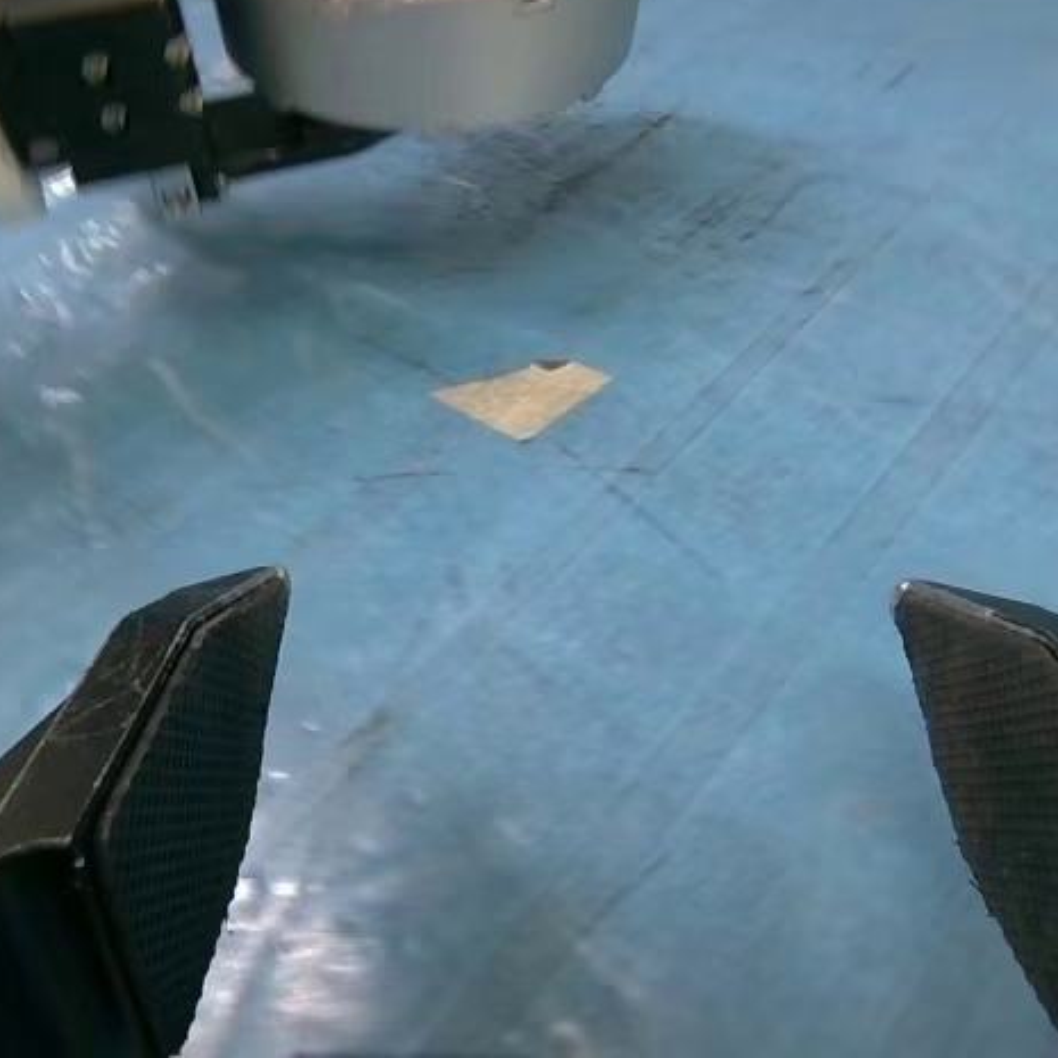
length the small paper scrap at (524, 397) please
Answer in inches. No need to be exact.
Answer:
1 in
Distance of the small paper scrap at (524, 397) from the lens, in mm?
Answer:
180 mm
